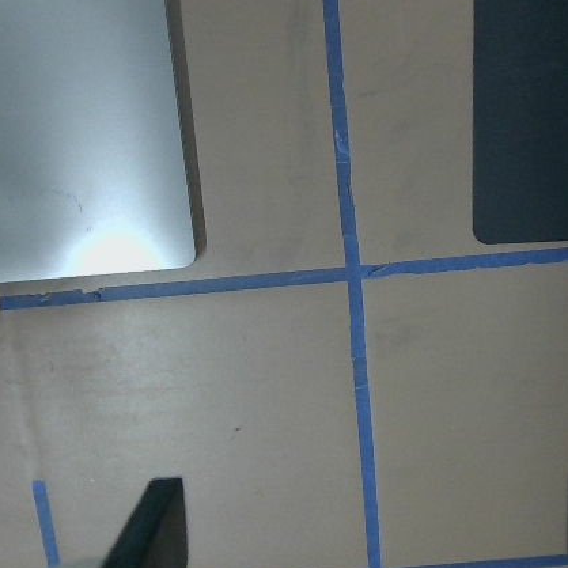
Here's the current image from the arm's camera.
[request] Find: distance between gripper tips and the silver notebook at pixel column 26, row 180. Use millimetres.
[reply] 356 mm.
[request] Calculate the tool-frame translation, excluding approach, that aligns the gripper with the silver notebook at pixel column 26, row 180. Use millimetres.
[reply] 213 mm to the left; 82 mm up.
